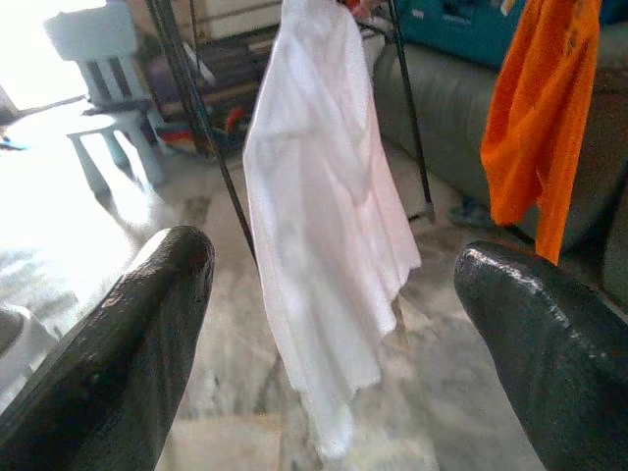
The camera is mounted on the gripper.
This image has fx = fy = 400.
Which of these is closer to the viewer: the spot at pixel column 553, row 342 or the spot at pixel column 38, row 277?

spot at pixel column 553, row 342

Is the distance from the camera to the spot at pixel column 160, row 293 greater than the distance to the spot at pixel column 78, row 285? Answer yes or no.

No

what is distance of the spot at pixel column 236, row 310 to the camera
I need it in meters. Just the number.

1.036

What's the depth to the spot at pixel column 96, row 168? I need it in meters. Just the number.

1.497

